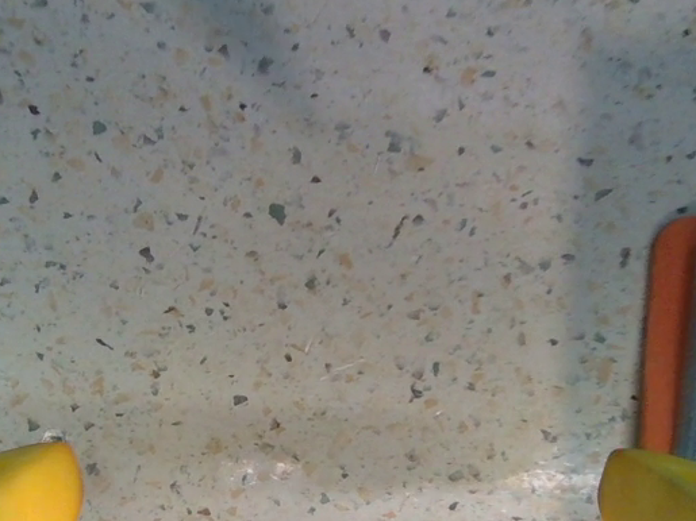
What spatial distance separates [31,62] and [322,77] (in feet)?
0.19

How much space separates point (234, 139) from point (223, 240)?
0.067 feet

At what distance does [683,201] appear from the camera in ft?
0.37

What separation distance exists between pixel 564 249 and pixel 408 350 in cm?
3.9

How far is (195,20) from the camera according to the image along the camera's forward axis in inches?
4.04

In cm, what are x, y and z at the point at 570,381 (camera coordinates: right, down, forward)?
(4.8, 2.6, 11.4)

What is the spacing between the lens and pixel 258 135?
10.5 cm

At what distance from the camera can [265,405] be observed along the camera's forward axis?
11.0cm

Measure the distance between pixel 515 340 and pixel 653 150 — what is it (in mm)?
48

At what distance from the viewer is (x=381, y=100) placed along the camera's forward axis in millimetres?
106

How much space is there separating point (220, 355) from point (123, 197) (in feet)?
0.12

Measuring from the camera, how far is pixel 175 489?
0.362 feet

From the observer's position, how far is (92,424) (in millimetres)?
108

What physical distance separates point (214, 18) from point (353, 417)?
86 millimetres

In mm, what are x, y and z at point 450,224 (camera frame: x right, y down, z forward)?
(21, -7, 109)

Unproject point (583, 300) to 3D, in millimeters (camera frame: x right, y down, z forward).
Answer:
(50, 9, 112)

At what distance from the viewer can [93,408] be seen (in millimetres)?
108

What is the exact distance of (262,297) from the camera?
0.11 meters
